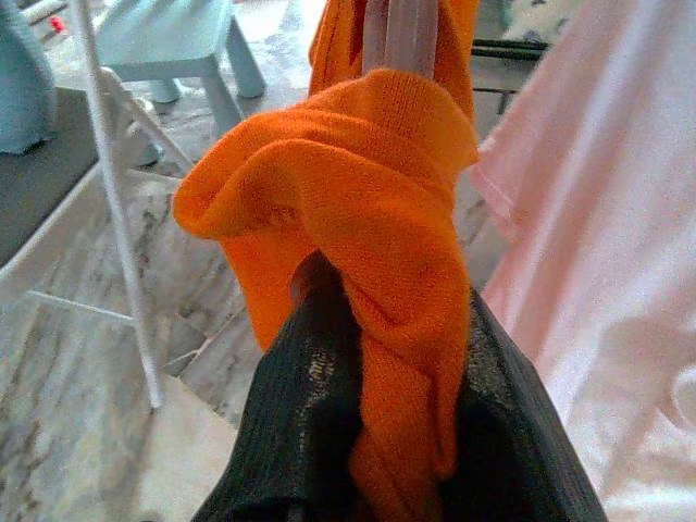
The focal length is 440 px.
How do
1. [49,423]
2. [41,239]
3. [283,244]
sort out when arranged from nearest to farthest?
[283,244], [41,239], [49,423]

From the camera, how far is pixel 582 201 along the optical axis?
0.26m

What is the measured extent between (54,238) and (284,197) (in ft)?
1.94

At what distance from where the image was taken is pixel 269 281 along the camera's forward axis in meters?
0.10

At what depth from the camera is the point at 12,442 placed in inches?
31.83

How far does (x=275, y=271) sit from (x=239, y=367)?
806 millimetres

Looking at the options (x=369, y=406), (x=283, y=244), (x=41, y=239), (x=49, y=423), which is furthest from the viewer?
(x=49, y=423)

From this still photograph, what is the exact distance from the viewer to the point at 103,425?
809 mm

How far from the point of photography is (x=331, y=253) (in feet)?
0.20

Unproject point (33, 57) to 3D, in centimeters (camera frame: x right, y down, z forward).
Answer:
(-38.3, -23.9, 53.0)

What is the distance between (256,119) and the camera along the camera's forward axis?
0.08 metres

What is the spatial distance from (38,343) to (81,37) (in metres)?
0.68

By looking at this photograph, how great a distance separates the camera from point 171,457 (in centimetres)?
77.2

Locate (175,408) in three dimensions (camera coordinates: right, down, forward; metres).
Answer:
(-0.323, 0.290, 0.816)

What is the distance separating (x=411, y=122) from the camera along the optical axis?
70mm

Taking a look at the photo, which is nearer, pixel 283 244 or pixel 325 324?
pixel 325 324

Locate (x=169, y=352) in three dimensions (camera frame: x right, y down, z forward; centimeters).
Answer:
(-35.8, 19.9, 87.2)

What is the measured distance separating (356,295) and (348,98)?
0.112ft

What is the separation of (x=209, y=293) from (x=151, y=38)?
56.5cm

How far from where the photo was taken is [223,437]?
2.570ft

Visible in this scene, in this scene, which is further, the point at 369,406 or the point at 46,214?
the point at 46,214

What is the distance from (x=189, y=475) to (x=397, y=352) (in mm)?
839

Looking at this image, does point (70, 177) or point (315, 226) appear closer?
point (315, 226)
